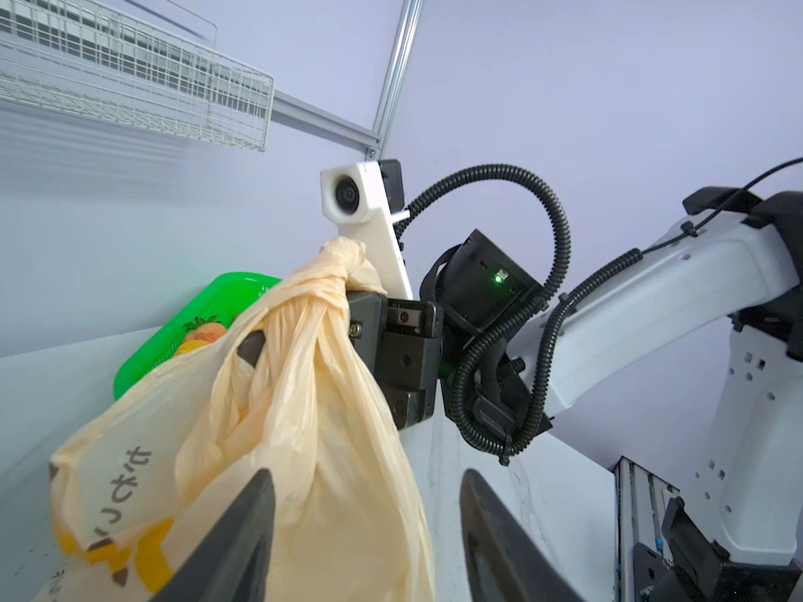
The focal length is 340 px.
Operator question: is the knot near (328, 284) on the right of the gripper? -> no
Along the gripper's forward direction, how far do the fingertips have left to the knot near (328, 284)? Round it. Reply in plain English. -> 6 centimeters or so.
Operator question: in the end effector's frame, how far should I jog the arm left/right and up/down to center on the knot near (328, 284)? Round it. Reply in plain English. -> It's 2 centimeters to the left and 3 centimeters up in the gripper's frame.
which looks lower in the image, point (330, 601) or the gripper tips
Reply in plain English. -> Point (330, 601) is lower in the image.
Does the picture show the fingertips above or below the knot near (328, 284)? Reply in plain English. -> The fingertips appear below the knot near (328, 284) in the picture.
